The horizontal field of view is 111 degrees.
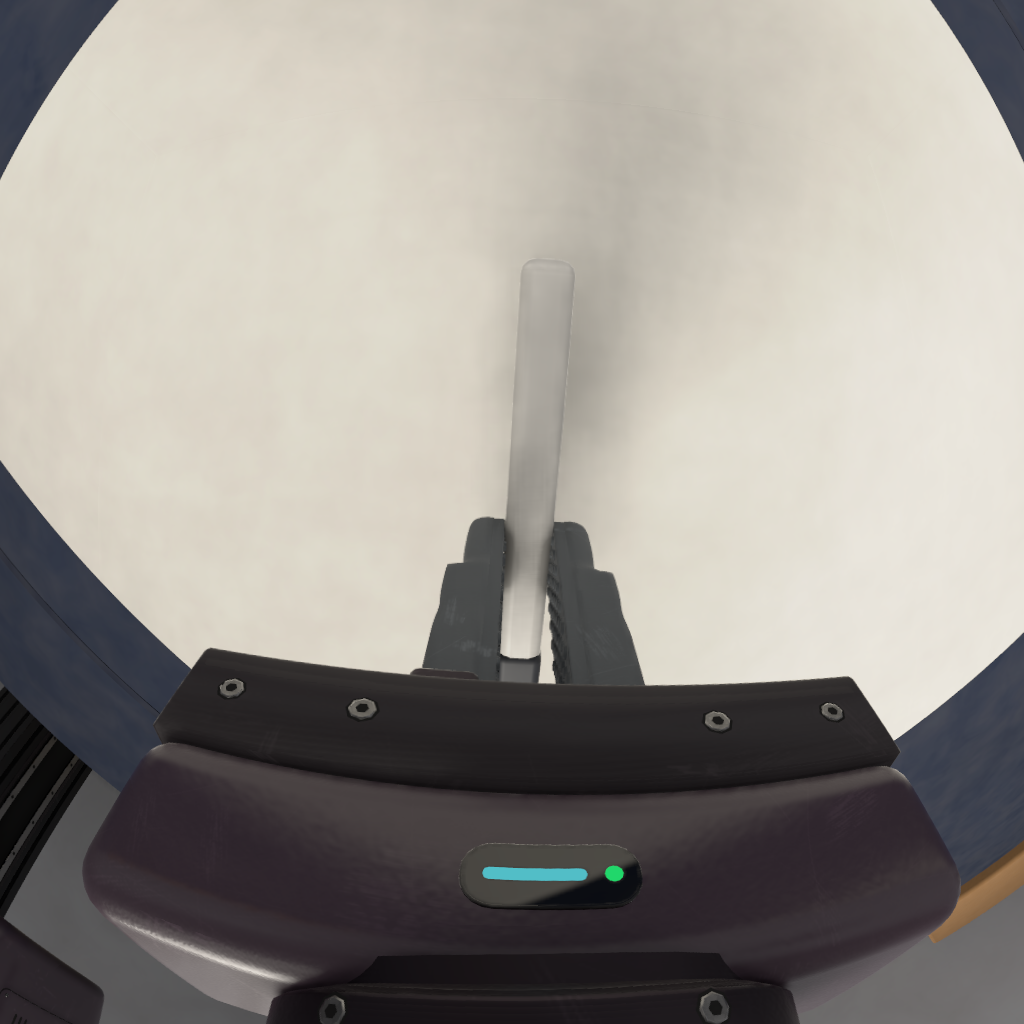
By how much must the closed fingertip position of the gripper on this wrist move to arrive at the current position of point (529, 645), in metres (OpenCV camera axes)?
(0.001, 0.032, 0.003)

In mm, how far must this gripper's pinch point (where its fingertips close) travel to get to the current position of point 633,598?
83

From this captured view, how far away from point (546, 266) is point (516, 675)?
0.413 feet

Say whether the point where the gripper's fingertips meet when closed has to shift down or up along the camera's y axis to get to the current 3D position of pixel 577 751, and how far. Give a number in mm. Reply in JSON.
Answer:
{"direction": "down", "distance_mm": 20}

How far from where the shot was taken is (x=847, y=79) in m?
0.128

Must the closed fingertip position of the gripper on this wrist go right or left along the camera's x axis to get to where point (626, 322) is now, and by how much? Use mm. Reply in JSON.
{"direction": "right", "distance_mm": 36}

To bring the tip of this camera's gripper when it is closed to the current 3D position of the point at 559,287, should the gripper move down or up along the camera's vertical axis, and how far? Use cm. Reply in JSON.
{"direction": "up", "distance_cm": 6.7}

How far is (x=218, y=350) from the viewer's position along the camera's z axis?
0.182 m

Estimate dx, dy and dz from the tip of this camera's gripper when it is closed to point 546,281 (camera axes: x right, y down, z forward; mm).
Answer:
(4, -68, -42)

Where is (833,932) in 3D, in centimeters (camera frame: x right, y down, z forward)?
(3.4, 4.5, 3.6)

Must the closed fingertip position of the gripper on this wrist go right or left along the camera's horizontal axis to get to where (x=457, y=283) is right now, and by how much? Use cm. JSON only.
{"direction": "left", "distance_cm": 2.4}

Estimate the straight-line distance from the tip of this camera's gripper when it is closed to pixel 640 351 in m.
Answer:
0.083

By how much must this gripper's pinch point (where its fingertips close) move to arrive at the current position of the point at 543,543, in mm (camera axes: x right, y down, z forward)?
(4, -2, -12)

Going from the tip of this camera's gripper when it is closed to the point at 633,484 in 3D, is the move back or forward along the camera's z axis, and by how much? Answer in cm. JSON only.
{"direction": "forward", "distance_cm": 4.0}

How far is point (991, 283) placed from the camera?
157 mm

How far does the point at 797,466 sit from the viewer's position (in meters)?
0.198

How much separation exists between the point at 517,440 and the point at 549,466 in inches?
0.44

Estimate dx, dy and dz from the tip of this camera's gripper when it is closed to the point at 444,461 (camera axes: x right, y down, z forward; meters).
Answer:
(-0.031, -0.031, 0.037)

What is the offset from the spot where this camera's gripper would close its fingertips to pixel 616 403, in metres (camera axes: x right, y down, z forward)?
(0.034, -0.051, 0.027)
